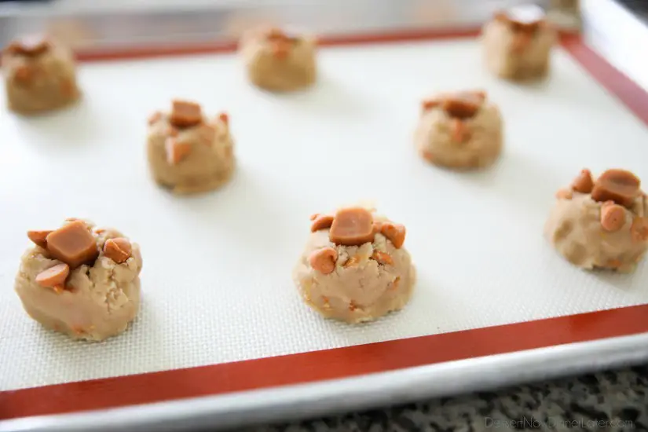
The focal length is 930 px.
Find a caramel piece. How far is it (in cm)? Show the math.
Position in the image: (616, 187)
Edges: (592, 189), (640, 185)
Apparent size = √((640 − 592)² + (189 − 185)²) = 48 px
Real size ≈ 1.7 cm
Depth = focal length × real size ÷ apparent size = 930 × 1.7 ÷ 48 = 32.9 cm
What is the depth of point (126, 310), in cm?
31.2
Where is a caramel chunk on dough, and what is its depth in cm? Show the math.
Position in the image: (72, 244)
Edges: (47, 237), (98, 251)
Apparent size = √((98 − 47)² + (251 − 237)²) = 53 px
Real size ≈ 1.7 cm
Depth = focal length × real size ÷ apparent size = 930 × 1.7 ÷ 53 = 29.8 cm
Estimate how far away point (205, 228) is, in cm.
36.3
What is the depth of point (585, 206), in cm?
33.8
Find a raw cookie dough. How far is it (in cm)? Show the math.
Position in the image: (80, 280)
Edges: (20, 261), (138, 298)
Apparent size = √((138 − 20)² + (298 − 261)²) = 124 px
Real size ≈ 4.1 cm
Depth = focal length × real size ÷ apparent size = 930 × 4.1 ÷ 124 = 30.7 cm
